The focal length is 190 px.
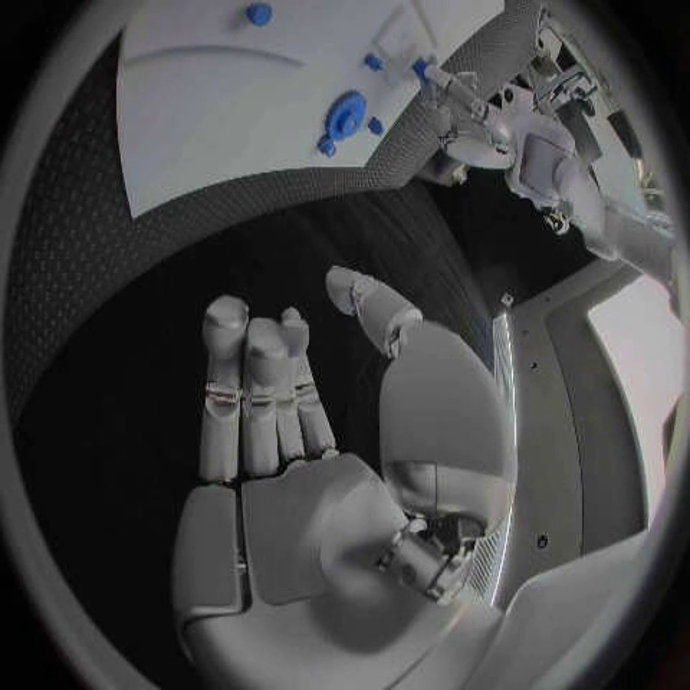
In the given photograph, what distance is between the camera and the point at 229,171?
0.151m

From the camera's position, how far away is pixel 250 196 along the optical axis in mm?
209

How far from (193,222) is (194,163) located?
65 mm

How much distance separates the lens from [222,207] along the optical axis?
0.185m

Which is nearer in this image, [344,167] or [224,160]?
[224,160]

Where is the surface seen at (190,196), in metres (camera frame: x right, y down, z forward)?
(-0.149, -0.118, 0.136)

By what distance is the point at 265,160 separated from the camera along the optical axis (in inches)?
6.86

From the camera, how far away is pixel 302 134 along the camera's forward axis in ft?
0.584

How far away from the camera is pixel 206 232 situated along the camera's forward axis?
192 millimetres

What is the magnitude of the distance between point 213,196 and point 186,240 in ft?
0.181

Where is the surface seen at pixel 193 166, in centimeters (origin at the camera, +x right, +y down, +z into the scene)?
(-13.0, -12.7, 11.4)

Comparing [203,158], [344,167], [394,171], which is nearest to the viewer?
[203,158]

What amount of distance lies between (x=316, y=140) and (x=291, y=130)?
0.053m

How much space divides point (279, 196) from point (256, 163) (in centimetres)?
8.6

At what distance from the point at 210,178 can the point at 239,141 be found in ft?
0.135

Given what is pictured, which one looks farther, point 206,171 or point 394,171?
point 394,171

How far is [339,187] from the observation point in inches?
14.55

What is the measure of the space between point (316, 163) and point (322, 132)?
50 mm

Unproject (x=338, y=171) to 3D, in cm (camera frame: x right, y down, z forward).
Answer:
(-0.2, -25.9, 30.9)

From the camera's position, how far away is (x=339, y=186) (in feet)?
1.193

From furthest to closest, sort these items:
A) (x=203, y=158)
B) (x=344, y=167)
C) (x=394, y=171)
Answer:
(x=394, y=171) > (x=344, y=167) > (x=203, y=158)

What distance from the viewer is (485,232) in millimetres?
2462
